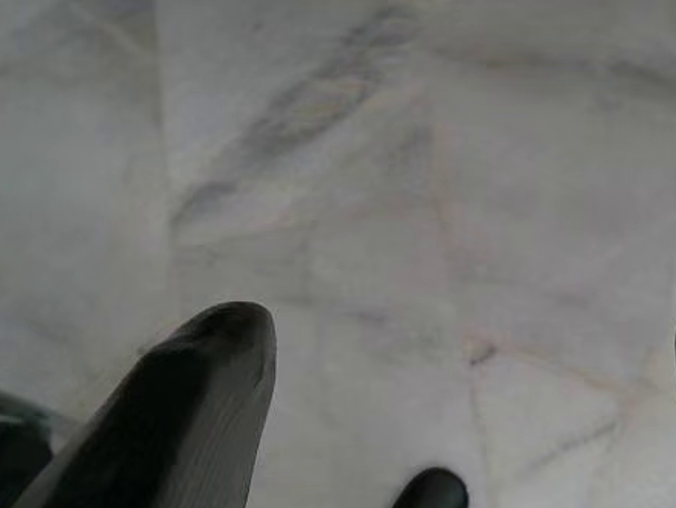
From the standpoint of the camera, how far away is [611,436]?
0.619m

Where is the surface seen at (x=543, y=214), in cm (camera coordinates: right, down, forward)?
(22.9, -4.3, 68.1)

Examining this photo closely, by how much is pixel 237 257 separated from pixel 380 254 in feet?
0.543

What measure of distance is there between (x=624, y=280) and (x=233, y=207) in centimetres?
45.2

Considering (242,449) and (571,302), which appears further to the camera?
(571,302)

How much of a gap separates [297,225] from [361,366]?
178 millimetres

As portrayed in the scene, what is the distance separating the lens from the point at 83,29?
34.92 inches

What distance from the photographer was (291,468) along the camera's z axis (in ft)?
2.182

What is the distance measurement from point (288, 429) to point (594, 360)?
1.109 ft

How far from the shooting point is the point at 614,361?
2.087ft

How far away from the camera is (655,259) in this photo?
65.6 centimetres

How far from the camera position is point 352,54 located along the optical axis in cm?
77.2

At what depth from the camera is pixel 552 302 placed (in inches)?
25.94

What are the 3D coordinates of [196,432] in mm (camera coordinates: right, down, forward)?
(-15, 19, 66)

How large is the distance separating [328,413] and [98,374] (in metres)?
0.279

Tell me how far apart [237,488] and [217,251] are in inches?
26.15

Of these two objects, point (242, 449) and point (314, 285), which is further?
point (314, 285)

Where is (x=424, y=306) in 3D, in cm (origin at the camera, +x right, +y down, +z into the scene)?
(9.5, 5.9, 68.0)

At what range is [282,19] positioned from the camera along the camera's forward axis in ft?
2.676

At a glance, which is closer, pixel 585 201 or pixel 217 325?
pixel 217 325

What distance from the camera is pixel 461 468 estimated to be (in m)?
0.635
